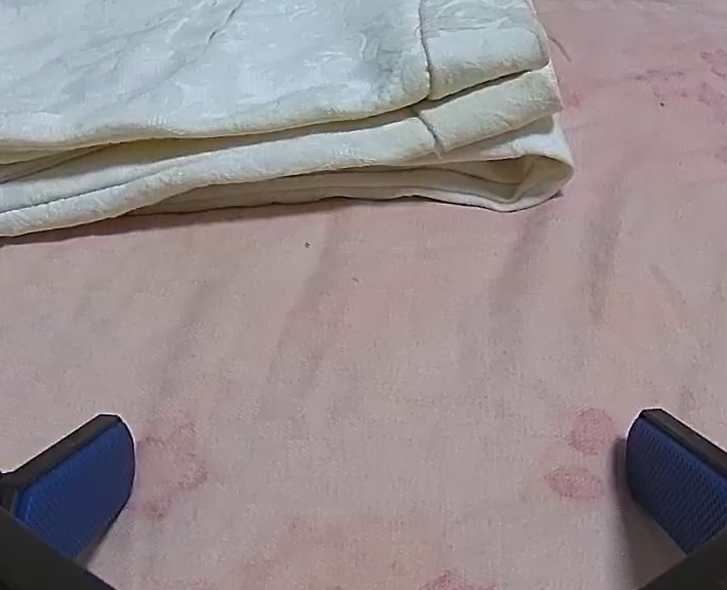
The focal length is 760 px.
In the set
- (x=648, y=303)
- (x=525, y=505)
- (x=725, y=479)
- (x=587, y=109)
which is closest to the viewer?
(x=725, y=479)

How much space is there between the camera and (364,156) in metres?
0.197

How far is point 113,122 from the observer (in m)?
0.194

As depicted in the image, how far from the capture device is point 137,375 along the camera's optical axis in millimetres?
168

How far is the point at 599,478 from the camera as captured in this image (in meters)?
0.142

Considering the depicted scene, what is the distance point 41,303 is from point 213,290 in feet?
0.149

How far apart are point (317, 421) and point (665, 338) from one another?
0.264 feet

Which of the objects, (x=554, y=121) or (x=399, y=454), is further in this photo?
(x=554, y=121)

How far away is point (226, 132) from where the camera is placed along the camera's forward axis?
197 millimetres

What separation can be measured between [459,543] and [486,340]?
0.169 feet

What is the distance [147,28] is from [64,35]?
0.032m

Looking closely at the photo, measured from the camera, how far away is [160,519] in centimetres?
14.0

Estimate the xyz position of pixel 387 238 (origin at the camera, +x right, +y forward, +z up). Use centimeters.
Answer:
(0.6, 19.9, 1.4)

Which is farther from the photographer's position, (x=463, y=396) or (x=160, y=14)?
(x=160, y=14)

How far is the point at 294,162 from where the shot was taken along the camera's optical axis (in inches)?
7.76

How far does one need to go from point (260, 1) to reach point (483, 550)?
0.194m

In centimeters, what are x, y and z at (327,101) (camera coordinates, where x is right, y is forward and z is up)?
(-1.0, 19.8, 5.0)

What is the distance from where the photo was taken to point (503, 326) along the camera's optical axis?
0.175 metres

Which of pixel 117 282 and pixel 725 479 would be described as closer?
pixel 725 479

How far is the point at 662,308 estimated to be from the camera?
0.175 meters

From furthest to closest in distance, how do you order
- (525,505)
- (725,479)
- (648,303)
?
(648,303) → (525,505) → (725,479)

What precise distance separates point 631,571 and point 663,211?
0.365 feet

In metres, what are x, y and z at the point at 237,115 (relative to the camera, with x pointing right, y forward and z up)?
(-0.033, 0.198, 0.046)
